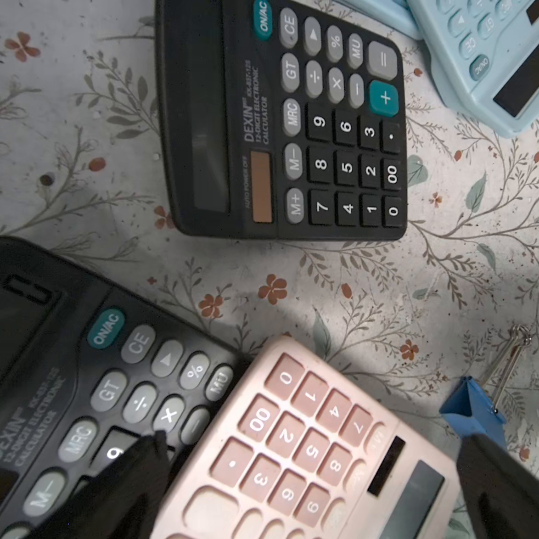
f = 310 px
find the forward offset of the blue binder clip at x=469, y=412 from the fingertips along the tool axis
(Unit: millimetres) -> 85 mm.
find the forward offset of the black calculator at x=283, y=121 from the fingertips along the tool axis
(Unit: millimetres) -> 113 mm.
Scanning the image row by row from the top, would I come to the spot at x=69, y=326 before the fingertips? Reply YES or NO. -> YES.
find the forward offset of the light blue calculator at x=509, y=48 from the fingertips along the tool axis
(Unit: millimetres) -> 185 mm.
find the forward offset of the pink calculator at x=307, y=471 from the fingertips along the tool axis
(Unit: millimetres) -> 38 mm.
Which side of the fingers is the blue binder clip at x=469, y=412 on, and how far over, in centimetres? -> Looks like 10.9 cm right.
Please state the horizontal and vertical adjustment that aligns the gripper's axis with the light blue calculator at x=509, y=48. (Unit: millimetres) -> You'd move 134 mm right and 121 mm up.
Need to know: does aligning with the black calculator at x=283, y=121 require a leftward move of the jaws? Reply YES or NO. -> YES
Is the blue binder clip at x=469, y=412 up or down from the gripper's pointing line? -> Shift down.
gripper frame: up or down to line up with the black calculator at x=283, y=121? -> Go up.
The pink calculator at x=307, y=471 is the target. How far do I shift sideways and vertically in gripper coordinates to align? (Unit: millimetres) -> It's 1 mm left and 70 mm down in the gripper's frame.
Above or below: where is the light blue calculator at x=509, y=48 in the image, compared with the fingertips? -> In the image, the light blue calculator at x=509, y=48 is above the fingertips.
